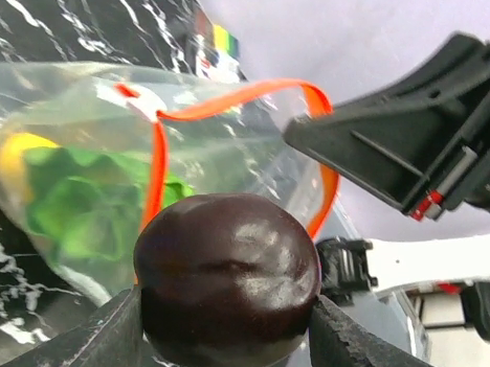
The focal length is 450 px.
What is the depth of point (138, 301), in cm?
13.4
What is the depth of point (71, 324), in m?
0.420
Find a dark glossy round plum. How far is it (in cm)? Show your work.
Location: (224, 249)
Edges: (138, 281), (319, 281)
Size in the image = 319 - 138 = 181 px
Physical size: about 5.5 cm
Depth = focal length * physical size / size in the image = 450 * 5.5 / 181 = 13.7 cm
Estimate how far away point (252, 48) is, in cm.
73.2
